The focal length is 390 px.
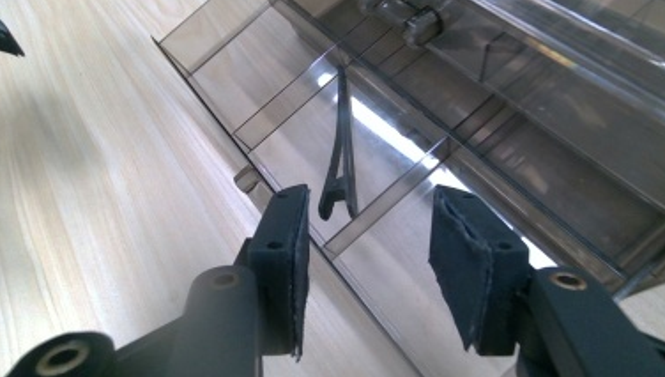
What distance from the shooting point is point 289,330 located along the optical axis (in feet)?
0.249

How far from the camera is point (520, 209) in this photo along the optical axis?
0.580 feet

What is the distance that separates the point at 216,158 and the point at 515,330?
19.8 cm

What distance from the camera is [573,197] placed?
174 millimetres

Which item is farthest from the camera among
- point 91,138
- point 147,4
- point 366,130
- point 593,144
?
point 147,4

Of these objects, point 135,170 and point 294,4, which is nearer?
point 135,170

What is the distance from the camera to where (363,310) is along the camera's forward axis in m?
0.177

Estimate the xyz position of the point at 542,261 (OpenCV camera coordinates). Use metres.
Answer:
(0.092, 0.032, 0.166)

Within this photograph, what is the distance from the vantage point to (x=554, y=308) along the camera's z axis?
0.060m

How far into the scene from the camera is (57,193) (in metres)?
0.254

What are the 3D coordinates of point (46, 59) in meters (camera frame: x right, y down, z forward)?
(-0.236, -0.107, 0.319)

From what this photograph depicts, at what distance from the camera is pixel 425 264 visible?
0.587ft

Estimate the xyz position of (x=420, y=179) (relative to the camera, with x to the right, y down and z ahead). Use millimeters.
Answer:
(45, -5, 197)

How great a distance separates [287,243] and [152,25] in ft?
0.980

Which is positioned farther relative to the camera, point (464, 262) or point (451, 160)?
point (451, 160)

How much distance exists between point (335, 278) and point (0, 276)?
0.693 ft

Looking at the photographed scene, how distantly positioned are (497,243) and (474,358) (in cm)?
10.7

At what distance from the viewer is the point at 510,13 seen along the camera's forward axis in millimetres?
105

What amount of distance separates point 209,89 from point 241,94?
2.6 cm

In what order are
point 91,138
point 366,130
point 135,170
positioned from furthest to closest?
1. point 91,138
2. point 135,170
3. point 366,130

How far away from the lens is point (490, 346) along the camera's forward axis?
0.075 metres

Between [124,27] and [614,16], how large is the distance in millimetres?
340

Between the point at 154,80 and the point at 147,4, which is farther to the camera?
the point at 147,4
